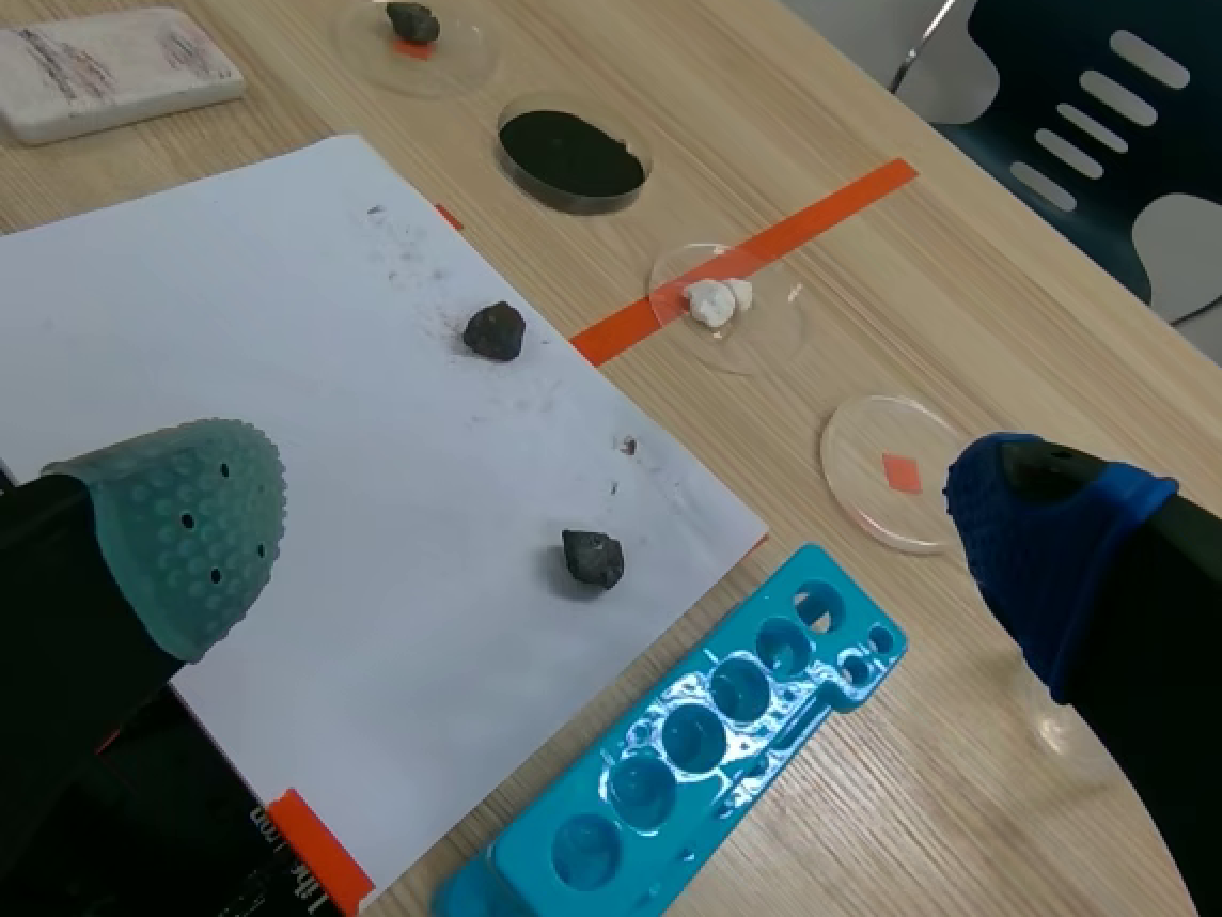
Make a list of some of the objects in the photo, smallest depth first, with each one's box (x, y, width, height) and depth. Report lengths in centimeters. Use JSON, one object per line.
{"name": "black rock", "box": [562, 530, 62, 60], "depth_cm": 33.1}
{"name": "white paper sheet", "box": [0, 137, 763, 752], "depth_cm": 33.9}
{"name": "black rock", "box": [461, 301, 65, 60], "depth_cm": 37.8}
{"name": "clear petri dish", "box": [820, 395, 146, 159], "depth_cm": 43.3}
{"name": "white rock", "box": [684, 280, 53, 49], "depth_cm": 43.7}
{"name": "clear petri dish", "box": [647, 244, 158, 132], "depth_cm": 45.0}
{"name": "clear petri dish", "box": [496, 92, 158, 124], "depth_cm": 47.8}
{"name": "black rock", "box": [385, 2, 55, 43], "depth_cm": 47.8}

